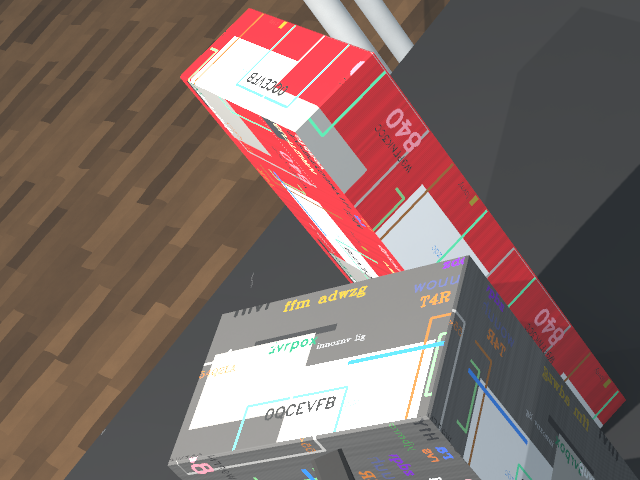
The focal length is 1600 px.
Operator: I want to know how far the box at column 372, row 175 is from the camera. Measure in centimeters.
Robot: About 54 centimetres
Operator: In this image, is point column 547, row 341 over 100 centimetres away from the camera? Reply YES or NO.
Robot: NO
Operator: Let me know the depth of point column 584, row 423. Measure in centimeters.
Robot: About 51 centimetres
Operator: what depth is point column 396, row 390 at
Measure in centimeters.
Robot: About 45 centimetres
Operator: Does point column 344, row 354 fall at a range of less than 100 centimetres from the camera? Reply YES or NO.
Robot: YES
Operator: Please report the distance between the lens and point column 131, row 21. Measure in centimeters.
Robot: About 273 centimetres
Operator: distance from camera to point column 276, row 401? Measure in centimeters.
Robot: About 47 centimetres
